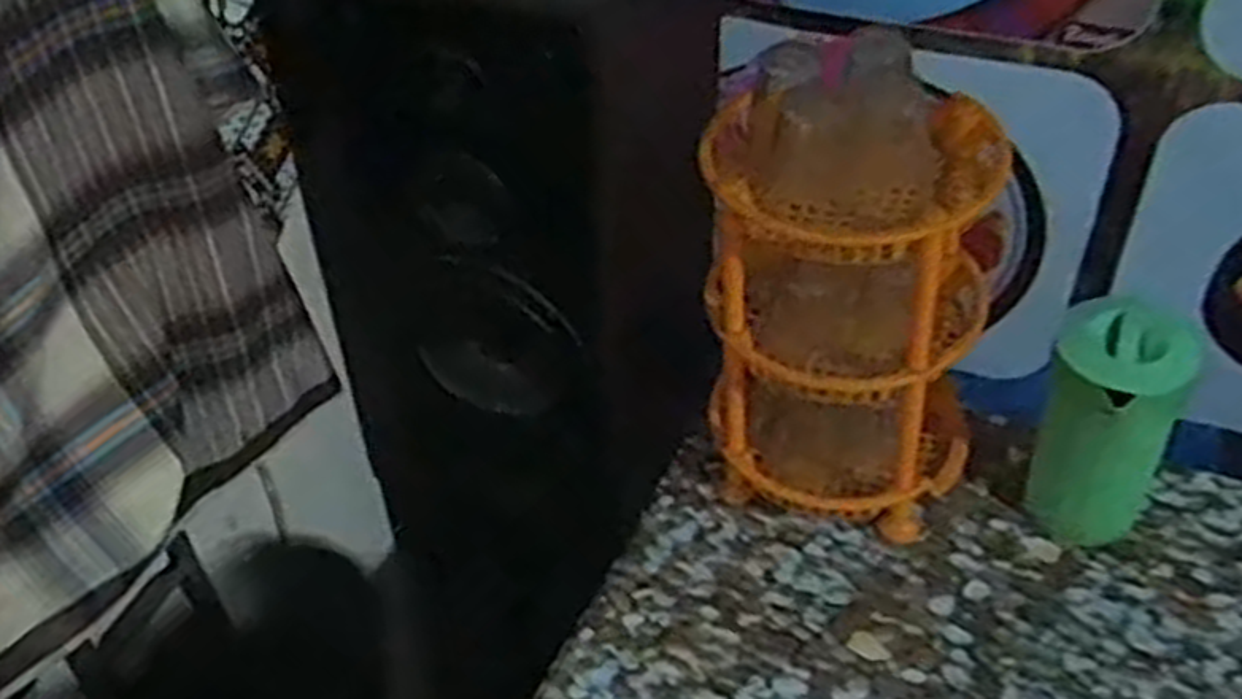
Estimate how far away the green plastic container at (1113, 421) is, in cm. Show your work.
Endpoints: (1149, 302), (1054, 539)
True size: about 21.0 cm
Size in pixels = sqrt((1149 - 1054)^2 + (539 - 302)^2) = 255 px
Focal length: about 1240 px
Distance = focal length * true size / size in pixels = 1240 * 21.0 / 255 = 102.1 cm
